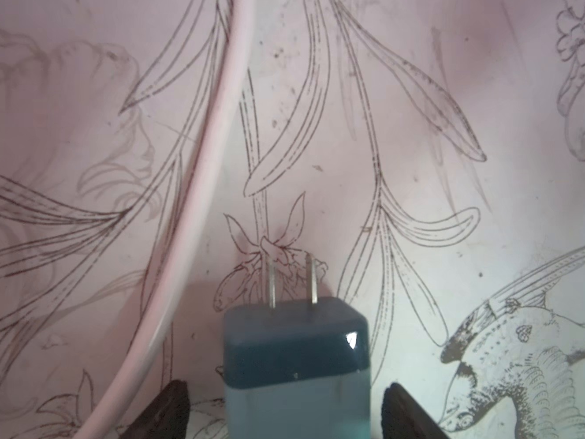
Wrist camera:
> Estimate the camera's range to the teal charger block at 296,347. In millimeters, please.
78 millimeters
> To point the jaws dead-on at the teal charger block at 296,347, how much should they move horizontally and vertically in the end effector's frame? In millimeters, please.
2 millimeters to the right, then 27 millimeters up
